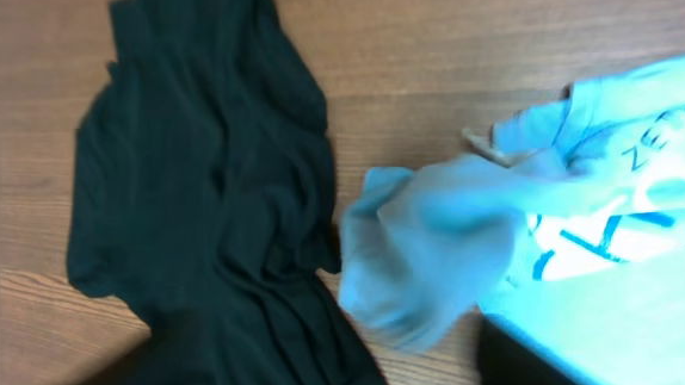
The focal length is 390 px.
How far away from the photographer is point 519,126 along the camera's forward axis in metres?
0.283

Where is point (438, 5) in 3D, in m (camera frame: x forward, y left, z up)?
(0.305, -0.076, 0.148)

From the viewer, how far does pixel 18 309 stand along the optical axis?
1.650ft

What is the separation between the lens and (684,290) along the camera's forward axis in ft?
0.850

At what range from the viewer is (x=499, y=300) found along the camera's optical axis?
0.299 metres

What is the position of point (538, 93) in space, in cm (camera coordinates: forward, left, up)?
(28.4, -14.4, 7.3)

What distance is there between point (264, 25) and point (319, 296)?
0.244 metres

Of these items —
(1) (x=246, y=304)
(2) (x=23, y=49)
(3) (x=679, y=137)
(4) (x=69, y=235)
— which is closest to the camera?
(3) (x=679, y=137)

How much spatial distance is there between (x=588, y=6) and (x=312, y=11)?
0.703ft

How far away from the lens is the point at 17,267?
500 millimetres

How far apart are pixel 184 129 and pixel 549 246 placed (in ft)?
1.092

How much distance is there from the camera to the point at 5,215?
503 millimetres

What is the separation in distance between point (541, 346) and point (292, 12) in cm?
34.4

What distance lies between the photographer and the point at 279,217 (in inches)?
12.84

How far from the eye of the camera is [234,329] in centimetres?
36.1

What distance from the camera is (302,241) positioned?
32.4 cm

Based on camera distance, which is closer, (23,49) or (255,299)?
(255,299)

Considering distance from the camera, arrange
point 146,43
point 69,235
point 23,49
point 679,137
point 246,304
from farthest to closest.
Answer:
point 23,49
point 69,235
point 146,43
point 246,304
point 679,137

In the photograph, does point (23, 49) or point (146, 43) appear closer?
point (146, 43)

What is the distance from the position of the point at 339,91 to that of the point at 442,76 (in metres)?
0.087

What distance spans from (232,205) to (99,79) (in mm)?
249

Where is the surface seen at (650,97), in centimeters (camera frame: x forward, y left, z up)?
(25.3, -20.2, 6.2)

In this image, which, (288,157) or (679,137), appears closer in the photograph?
(679,137)
